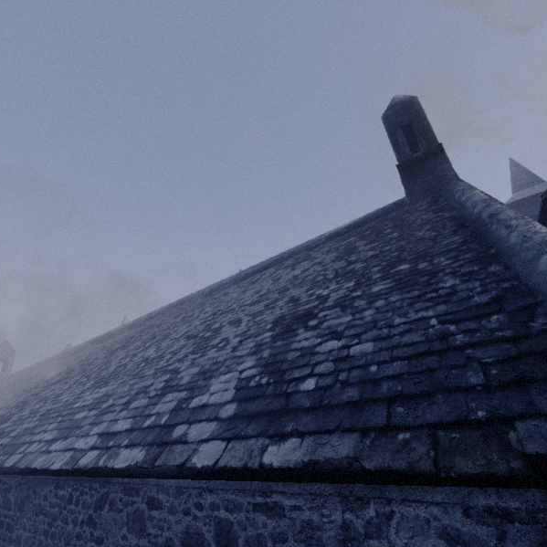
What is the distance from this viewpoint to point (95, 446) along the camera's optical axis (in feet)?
17.9

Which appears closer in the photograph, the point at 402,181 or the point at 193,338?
the point at 193,338

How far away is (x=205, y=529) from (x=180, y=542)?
1.60ft

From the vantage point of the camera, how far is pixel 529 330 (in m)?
2.78

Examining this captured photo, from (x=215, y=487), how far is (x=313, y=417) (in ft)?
5.02

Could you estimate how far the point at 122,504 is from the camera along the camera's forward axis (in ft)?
14.5

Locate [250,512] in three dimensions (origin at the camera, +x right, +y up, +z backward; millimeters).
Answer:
(-247, -2607, -3150)

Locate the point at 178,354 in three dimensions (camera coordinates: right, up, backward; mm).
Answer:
(-2448, -2112, -7561)

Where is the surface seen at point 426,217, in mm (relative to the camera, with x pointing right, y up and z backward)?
(3629, 1312, -6904)

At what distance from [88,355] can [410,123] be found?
1849 cm

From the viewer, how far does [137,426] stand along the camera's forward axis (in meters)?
5.26

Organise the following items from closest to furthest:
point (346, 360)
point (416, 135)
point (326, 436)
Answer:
point (326, 436)
point (346, 360)
point (416, 135)

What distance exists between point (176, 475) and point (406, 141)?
1134 centimetres

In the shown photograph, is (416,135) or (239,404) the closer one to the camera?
(239,404)

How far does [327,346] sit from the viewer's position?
4340mm

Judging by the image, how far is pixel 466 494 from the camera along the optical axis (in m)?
2.18

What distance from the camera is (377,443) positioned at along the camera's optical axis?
256 cm

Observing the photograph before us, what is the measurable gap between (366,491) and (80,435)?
20.9 ft

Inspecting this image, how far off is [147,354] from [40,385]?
34.2 ft

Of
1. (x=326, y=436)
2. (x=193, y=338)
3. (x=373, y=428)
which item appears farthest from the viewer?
(x=193, y=338)

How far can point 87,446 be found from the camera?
5.63 metres

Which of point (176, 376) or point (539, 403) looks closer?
point (539, 403)

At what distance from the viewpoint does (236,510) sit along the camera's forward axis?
3261mm
